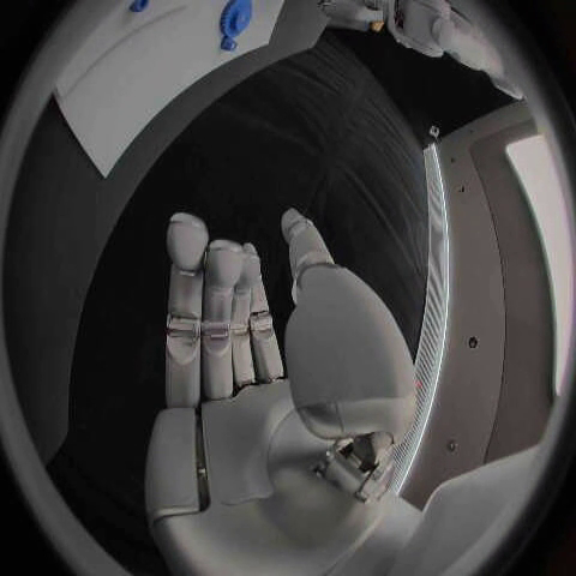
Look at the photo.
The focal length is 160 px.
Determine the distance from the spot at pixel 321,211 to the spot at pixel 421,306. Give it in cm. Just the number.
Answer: 121
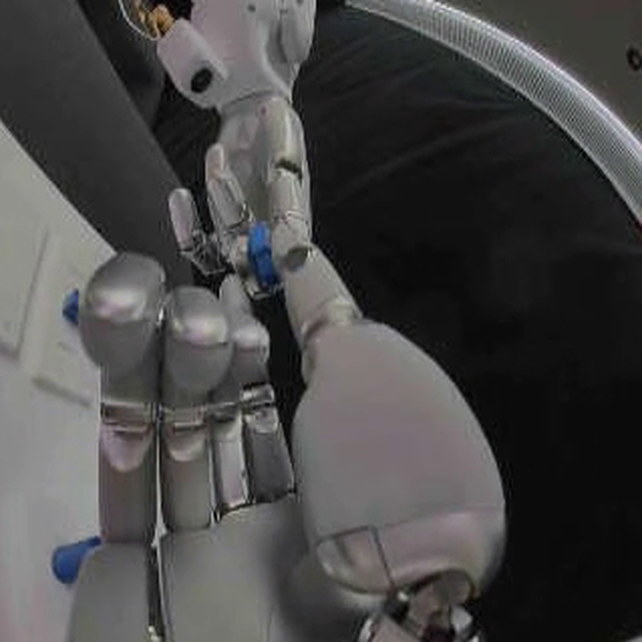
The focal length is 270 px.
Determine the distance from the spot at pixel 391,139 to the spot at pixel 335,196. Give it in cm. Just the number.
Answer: 36
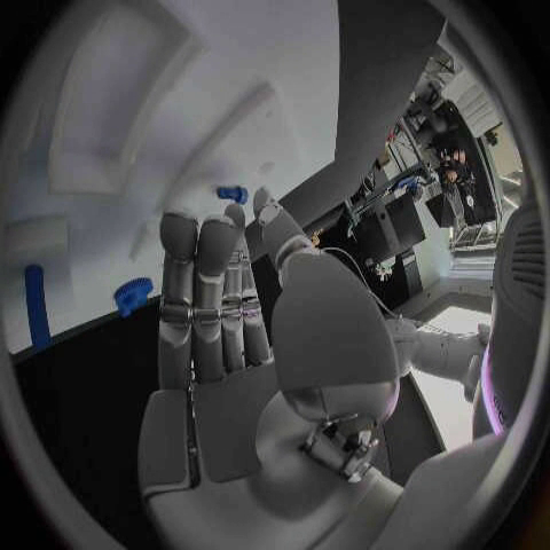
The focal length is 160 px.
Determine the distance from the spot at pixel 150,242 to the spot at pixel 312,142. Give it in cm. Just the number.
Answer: 19
